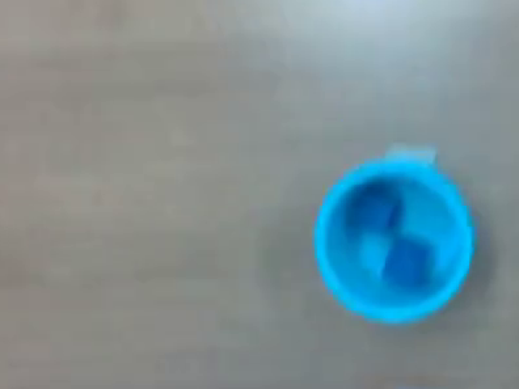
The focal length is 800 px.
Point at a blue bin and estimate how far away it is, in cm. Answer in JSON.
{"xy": [395, 235], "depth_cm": 56.5}
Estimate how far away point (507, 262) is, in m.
0.563
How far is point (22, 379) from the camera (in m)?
0.659
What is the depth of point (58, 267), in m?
0.626
